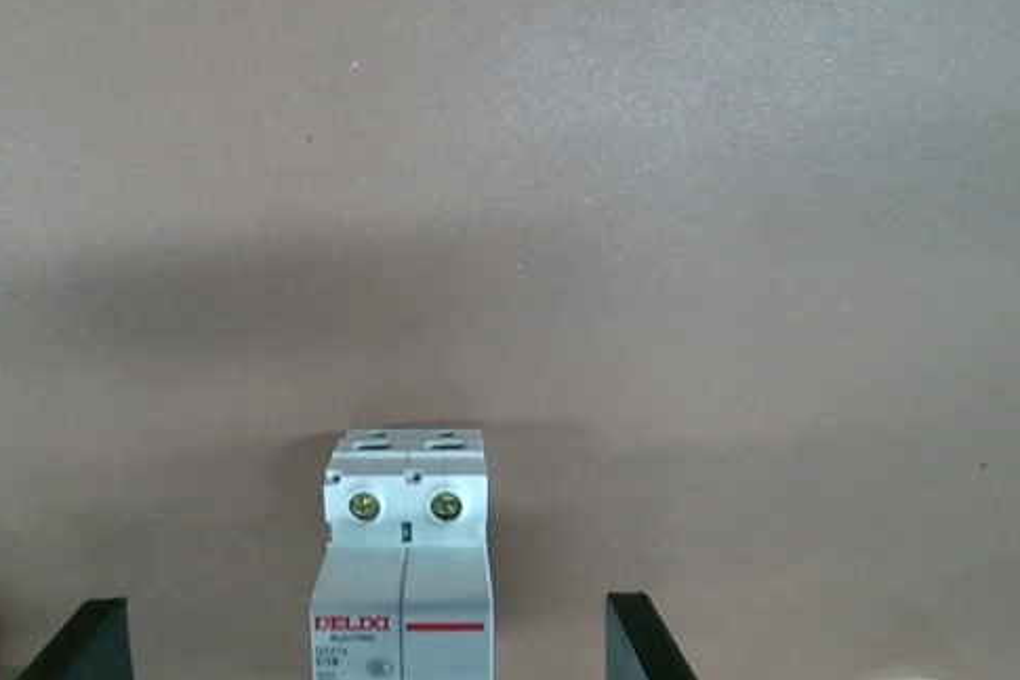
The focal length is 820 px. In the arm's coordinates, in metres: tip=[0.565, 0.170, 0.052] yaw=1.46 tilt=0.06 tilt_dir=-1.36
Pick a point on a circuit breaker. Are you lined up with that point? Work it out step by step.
Circuit breaker: at (400, 607)
Going straight down, the gripper lands at: (367, 611)
Gap right in the picture ≈ 0.007 m
Gap up in the picture ≈ 0.003 m
Picture right, in the arm's axes = (cos(yaw), sin(yaw)) = (cos(1.46), sin(1.46)) = (0.111, 0.994)
Picture up, in the arm's axes = (-sin(yaw), cos(yaw)) = (-0.994, 0.111)
Move = gap right * picture right + gap up * picture up = 0.007 * (0.111, 0.994) + 0.003 * (-0.994, 0.111) = (-0.002, 0.007) m
Goal = tip + move = (0.565, 0.170) + (-0.002, 0.007) = (0.563, 0.177) m
Distance to move = sqrt((-0.002)^2 + 0.007^2) = 0.007 m
Lined up (within 0.02 m)? 0.007 < 0.02, so yes
